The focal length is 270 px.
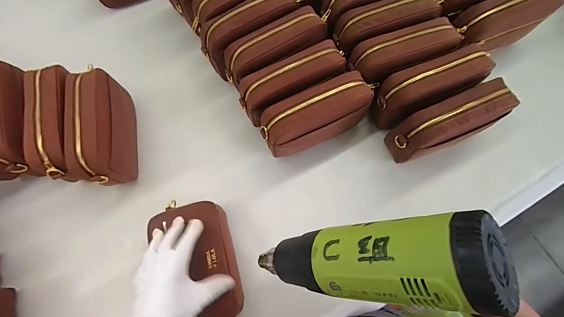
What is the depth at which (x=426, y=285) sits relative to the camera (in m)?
0.188

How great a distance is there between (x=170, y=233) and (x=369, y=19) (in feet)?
1.562

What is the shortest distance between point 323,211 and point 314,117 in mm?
168

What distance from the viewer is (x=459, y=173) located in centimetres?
50.3

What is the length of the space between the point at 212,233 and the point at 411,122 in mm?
360

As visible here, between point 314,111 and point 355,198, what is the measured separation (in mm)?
180

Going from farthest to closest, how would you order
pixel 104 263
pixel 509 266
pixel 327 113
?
pixel 104 263 → pixel 327 113 → pixel 509 266

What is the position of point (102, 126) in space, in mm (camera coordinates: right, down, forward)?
(-289, -52, 428)

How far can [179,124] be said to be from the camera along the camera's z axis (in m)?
0.551

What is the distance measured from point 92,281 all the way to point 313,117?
484 mm

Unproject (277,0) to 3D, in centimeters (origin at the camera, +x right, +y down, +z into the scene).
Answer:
(-0.9, -28.3, 47.5)

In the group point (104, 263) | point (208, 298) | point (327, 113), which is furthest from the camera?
point (104, 263)

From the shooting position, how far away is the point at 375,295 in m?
0.221

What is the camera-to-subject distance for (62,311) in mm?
456

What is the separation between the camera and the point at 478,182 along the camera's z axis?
48.5cm

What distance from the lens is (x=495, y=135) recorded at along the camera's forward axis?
50.6cm

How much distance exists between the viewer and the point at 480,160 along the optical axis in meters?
0.497

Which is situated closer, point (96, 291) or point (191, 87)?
point (96, 291)

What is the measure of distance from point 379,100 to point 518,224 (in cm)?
115.2

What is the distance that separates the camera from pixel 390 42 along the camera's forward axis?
436mm

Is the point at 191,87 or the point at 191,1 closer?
the point at 191,1

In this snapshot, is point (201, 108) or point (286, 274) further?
point (201, 108)

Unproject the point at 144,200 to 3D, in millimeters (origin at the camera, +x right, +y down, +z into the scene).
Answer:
(-267, 81, 516)
